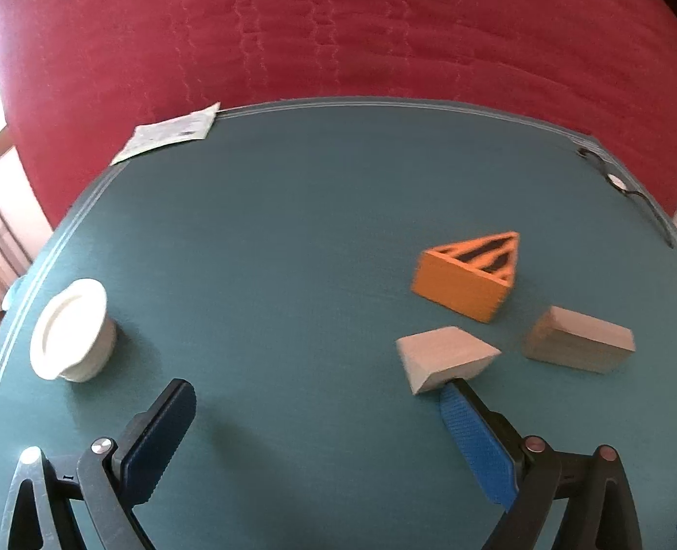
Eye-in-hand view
Who's farther from the camera here, the surface at x=69, y=265 or the surface at x=391, y=434?
Answer:
the surface at x=69, y=265
I'd like the distance from the camera to the surface at x=429, y=68. A rough figure will do. Write numbers in words.
Answer:
thirty-four centimetres
the depth at the surface at x=526, y=147? A rough figure will do. Write numbers in words.
Answer:
twenty-seven centimetres
Estimate depth: the surface at x=87, y=182. A rough figure will do. Write numbers in words.
Answer:
forty-four centimetres
In the actual world, the surface at x=429, y=68 is how far from the surface at x=122, y=397? A rough figure will do. Write numbers in words.
Answer:
forty-eight centimetres
Is the surface at x=192, y=160 nearer to the camera than the surface at x=122, y=397, or the other way round?
Answer:
the surface at x=122, y=397
In three-dimensional space, how far apart are the surface at x=391, y=434 and the surface at x=87, y=182? A rough figure will do. Write numbers in words.
Answer:
sixty-seven centimetres
